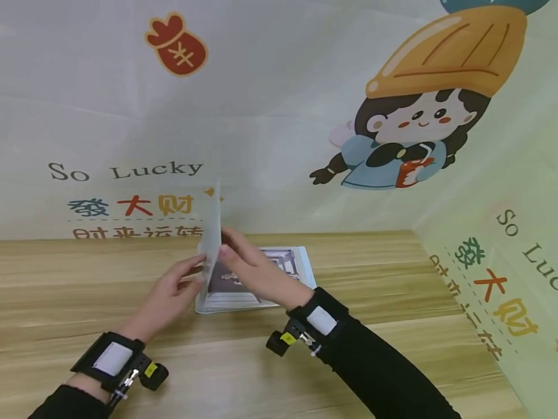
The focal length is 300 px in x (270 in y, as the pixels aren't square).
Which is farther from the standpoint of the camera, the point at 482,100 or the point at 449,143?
the point at 449,143

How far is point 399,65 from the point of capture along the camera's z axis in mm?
384

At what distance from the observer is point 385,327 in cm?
56.5

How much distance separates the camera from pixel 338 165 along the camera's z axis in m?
0.510

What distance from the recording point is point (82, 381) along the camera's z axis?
326 millimetres

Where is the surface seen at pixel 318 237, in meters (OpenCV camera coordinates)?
(0.091, 0.072, 0.702)

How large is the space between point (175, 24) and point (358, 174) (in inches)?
14.99

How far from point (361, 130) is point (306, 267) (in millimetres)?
326

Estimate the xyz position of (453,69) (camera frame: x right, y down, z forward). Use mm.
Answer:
(227, -202, 393)

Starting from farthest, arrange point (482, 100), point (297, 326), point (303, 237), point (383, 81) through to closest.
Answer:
1. point (303, 237)
2. point (482, 100)
3. point (383, 81)
4. point (297, 326)

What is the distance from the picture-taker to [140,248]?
2.015 feet

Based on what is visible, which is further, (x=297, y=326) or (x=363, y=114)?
(x=363, y=114)

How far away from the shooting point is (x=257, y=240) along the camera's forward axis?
673mm

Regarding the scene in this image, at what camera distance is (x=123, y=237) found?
2.010 ft

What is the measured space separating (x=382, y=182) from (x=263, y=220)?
0.845 feet

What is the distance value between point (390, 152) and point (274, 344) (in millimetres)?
388

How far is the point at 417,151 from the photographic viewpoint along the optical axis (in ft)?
1.732

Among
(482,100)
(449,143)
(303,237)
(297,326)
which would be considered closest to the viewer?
(297,326)

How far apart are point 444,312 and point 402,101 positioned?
47.2 cm

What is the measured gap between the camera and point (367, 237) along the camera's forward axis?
73.1 cm

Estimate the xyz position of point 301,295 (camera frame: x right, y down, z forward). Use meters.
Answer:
(0.028, 0.115, 0.362)

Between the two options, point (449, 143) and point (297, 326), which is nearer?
point (297, 326)

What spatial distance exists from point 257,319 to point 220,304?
7.6 centimetres
